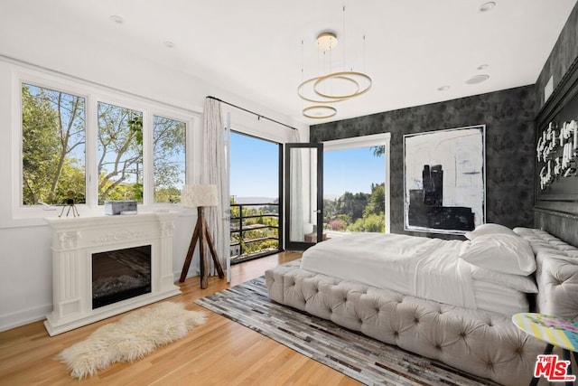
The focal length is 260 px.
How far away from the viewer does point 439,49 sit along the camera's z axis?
2928 millimetres

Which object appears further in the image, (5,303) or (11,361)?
(5,303)

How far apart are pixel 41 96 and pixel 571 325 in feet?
14.7

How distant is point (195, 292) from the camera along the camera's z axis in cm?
322

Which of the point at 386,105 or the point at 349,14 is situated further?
the point at 386,105

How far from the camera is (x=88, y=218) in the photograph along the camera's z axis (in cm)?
250

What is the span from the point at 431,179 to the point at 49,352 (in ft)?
17.5

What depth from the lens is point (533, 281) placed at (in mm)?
1798

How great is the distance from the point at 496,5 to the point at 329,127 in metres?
3.80

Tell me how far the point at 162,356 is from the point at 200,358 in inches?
11.8

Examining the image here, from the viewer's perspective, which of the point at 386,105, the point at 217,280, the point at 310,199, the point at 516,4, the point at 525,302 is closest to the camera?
the point at 525,302

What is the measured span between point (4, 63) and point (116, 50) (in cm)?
102

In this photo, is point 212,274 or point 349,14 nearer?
point 349,14

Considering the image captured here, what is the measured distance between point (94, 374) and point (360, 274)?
2210 mm

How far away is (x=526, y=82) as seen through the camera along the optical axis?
12.2ft

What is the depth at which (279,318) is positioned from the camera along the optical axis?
254 cm

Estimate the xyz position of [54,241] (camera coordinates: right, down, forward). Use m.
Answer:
(-2.18, 0.45, 2.38)

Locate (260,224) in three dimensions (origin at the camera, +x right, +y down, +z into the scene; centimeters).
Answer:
(-62, 69, 556)

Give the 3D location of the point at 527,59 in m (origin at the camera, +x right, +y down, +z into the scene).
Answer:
(2.90, -1.62, 3.10)

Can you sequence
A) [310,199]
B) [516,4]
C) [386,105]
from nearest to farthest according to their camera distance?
[516,4], [386,105], [310,199]

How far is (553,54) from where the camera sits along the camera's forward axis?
9.34 feet

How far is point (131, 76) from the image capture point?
3.16 m

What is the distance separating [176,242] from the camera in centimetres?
364
